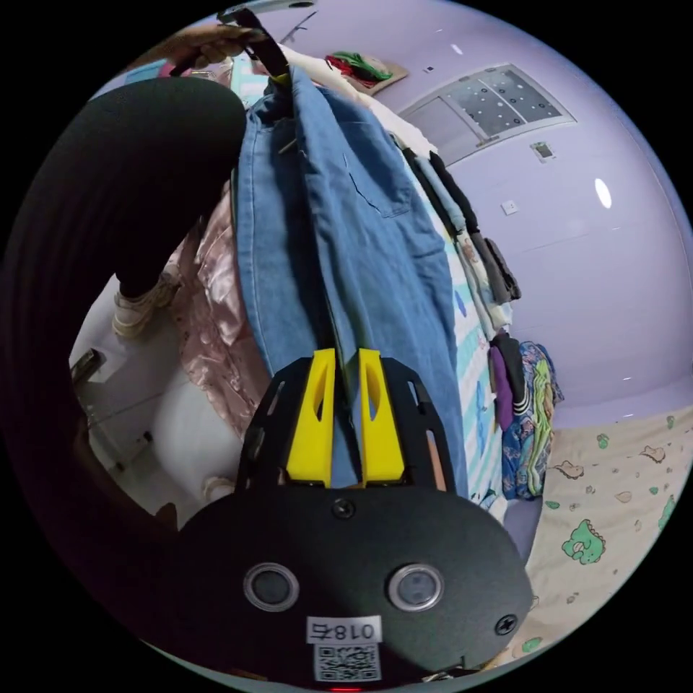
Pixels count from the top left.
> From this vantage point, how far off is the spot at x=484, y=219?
Depth: 1046 mm.
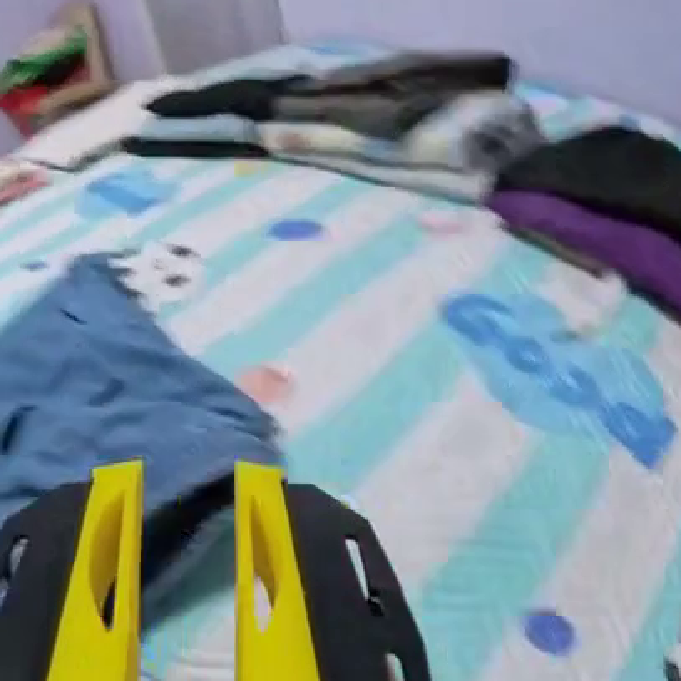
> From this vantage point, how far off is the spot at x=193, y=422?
Depth: 305 mm.
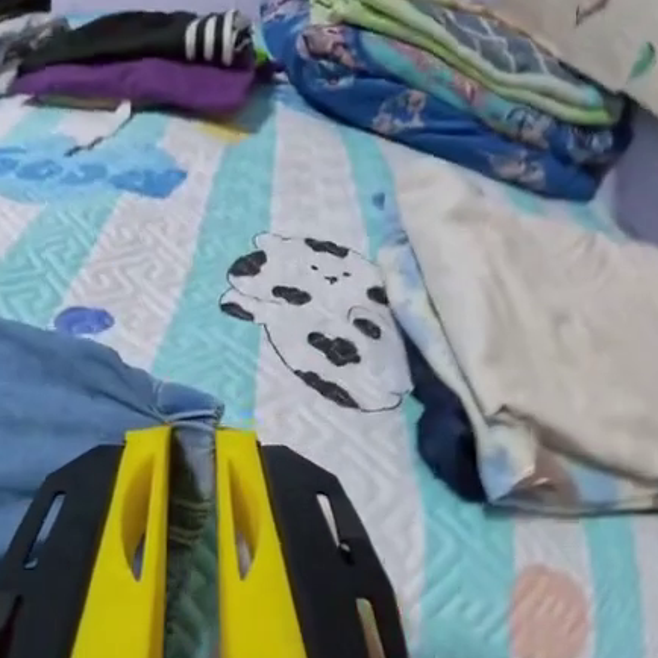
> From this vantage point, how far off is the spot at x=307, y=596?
Depth: 66 mm.
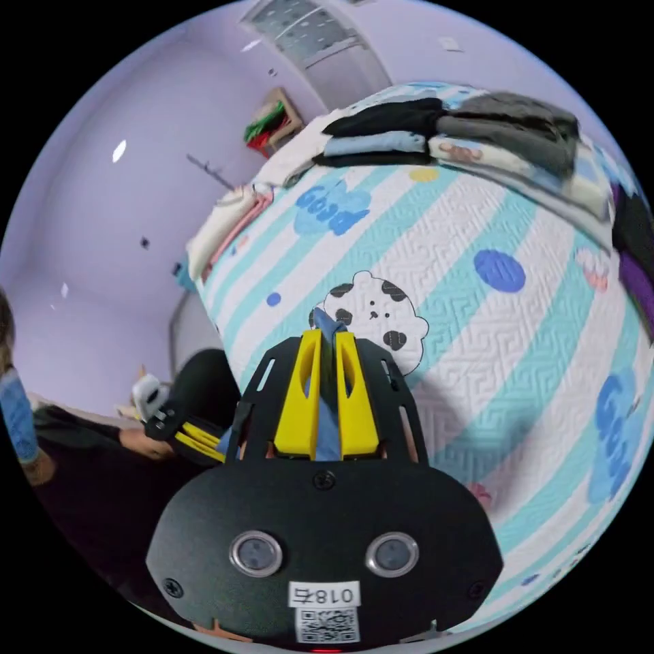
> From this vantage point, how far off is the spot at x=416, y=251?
Depth: 227 mm.
